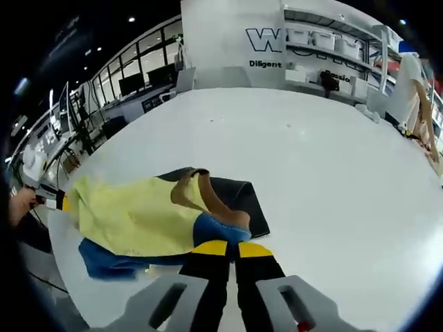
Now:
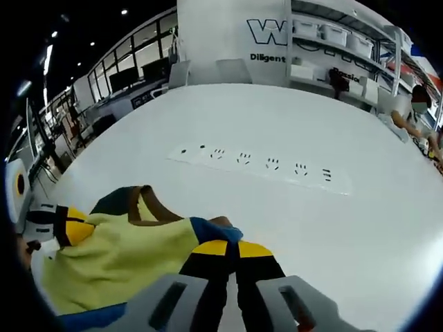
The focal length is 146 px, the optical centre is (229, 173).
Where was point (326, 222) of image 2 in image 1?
[287, 141]
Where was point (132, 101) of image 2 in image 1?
[143, 104]
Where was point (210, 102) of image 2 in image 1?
[221, 99]
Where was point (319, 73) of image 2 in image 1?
[311, 76]
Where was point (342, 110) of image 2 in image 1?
[319, 102]
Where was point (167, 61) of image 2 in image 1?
[173, 68]
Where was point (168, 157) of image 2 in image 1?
[202, 124]
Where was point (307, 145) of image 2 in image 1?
[281, 117]
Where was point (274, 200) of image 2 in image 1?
[260, 134]
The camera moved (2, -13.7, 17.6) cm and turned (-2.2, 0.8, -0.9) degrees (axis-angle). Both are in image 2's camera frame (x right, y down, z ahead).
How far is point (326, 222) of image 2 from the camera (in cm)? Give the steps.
In image 1: (287, 141)
Lens distortion: too large to triangulate
Depth by eye ≈ 13.1 cm
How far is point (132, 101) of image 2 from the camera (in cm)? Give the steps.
In image 1: (143, 104)
Lens distortion: too large to triangulate
Depth by eye ≈ 140.6 cm
